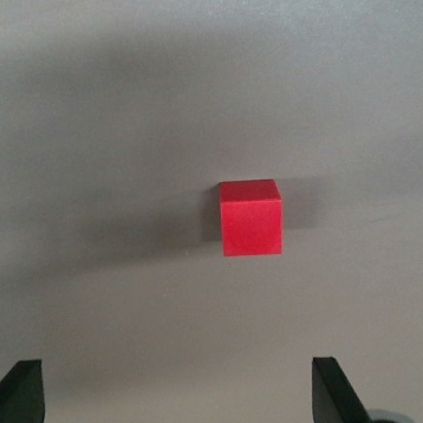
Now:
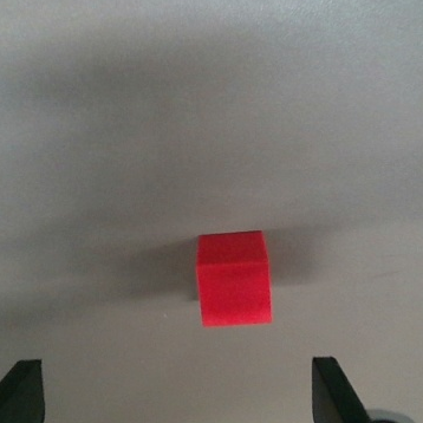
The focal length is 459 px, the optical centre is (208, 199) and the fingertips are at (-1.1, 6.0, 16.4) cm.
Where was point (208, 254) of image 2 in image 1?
[230, 194]
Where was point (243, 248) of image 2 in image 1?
[260, 191]
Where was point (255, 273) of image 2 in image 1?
[270, 209]
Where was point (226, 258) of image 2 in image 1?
[246, 197]
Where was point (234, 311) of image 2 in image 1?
[251, 242]
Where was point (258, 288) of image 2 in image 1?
[272, 223]
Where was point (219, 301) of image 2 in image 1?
[238, 233]
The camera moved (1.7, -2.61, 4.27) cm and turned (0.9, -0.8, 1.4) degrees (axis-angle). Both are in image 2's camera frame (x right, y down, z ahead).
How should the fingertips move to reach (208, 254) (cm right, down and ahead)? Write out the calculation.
Match in image 1: (230, 194)
Lens distortion: small
Corrected for the turn = (230, 194) rotated by (-0.9, 0.8, -1.4) degrees = (236, 201)
Disparity in y = 201 - 254 = -53 px
Pixels from centre = 201 - 199 = 2 px
Depth = (focal length * move down - pixels from centre * move ahead) / disparity = (459 * (-2.61) - 2 * 4.27) / (-53) = (-1197.99 - 8.54) / (-53) = -1206.53 / (-53) = 22.8 cm
Right of the camera = (x - centre x) * depth / focal length = (208 - 208) * 22.8 / 459 = 0.0 cm
Down from the camera = (y - centre y) * depth / focal length = (254 - 199) * 22.8 / 459 = 2.7 cm
Offset = (right, down, depth) - fingertips = (0.0, 2.7, 22.8) - (-1.1, 6.0, 16.4) = (1.1, -3.3, 6.4) cm
Between the fingers? no
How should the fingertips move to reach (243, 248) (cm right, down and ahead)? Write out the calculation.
Match in image 1: (260, 191)
Lens distortion: small
Corrected for the turn = (260, 191) rotated by (-0.9, 0.8, -1.4) degrees = (266, 197)
Disparity in y = 197 - 248 = -51 px
Pixels from centre = 197 - 199 = -2 px
Depth = (focal length * move down - pixels from centre * move ahead) / disparity = (459 * (-2.61) - (-2) * 4.27) / (-51) = (-1197.99 - (-8.54)) / (-51) = -1189.45 / (-51) = 23.3 cm
Right of the camera = (x - centre x) * depth / focal length = (243 - 208) * 23.3 / 459 = 1.8 cm
Down from the camera = (y - centre y) * depth / focal length = (248 - 199) * 23.3 / 459 = 2.5 cm
Offset = (right, down, depth) - fingertips = (1.8, 2.5, 23.3) - (-1.1, 6.0, 16.4) = (2.9, -3.5, 6.9) cm
Between the fingers? no
